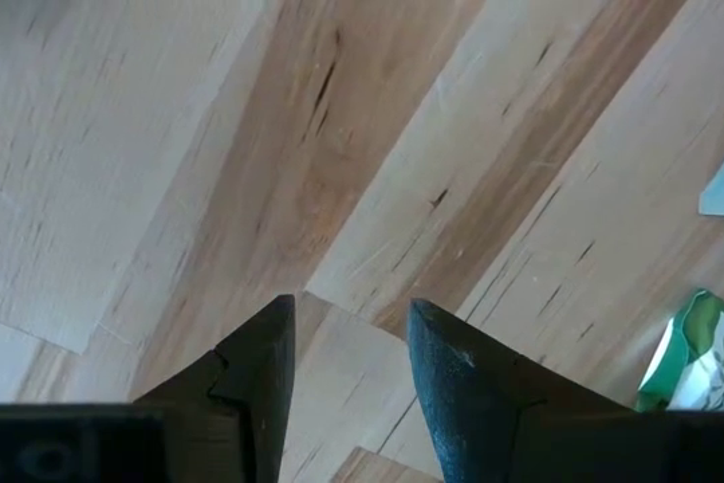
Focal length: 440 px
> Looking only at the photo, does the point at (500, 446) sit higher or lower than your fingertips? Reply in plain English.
In the photo, the point at (500, 446) appears lower than the fingertips.
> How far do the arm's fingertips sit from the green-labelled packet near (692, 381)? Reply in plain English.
Straight-line range from the fingertips to the green-labelled packet near (692, 381): 11.2 centimetres.
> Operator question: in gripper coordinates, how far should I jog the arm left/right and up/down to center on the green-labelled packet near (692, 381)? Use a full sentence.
The alignment correction needed for the green-labelled packet near (692, 381) in the gripper's own frame is 10.7 centimetres to the right and 3.0 centimetres down.
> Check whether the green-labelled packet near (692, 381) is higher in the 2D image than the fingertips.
No.
